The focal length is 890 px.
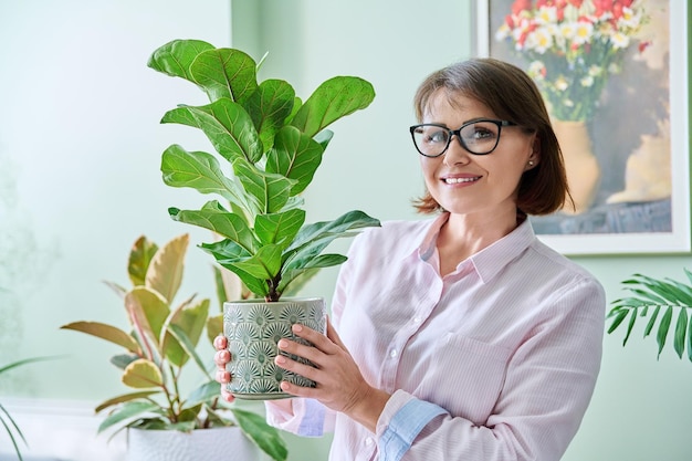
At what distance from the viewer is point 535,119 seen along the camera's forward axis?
1.62 m

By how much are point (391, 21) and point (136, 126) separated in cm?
96

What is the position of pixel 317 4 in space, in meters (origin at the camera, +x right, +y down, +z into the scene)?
(-0.10, -0.76, 3.01)

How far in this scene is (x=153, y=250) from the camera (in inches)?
111

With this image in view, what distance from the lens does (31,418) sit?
3.19 meters

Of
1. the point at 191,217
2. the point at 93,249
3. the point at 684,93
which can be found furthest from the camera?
the point at 93,249

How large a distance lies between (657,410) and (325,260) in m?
1.60

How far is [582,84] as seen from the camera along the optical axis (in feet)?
8.80

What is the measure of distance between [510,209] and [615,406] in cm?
118

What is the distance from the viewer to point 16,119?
329 centimetres

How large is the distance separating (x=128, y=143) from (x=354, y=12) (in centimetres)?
91

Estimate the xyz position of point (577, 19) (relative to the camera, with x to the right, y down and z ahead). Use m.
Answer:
(0.70, -0.63, 2.68)

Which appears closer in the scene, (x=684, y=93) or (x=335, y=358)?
(x=335, y=358)

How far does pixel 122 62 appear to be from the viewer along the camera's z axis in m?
3.14

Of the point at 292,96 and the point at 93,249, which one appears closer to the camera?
the point at 292,96

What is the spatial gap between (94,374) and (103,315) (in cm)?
21

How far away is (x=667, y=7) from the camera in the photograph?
2592 millimetres

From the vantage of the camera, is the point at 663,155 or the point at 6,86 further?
the point at 6,86

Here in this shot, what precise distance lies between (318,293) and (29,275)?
1101mm

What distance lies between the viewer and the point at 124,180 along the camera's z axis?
10.3ft

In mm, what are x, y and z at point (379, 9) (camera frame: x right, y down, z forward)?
(110, -724, 2922)

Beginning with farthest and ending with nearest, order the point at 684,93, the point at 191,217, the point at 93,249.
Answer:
the point at 93,249 → the point at 684,93 → the point at 191,217

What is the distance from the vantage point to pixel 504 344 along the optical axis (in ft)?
5.08
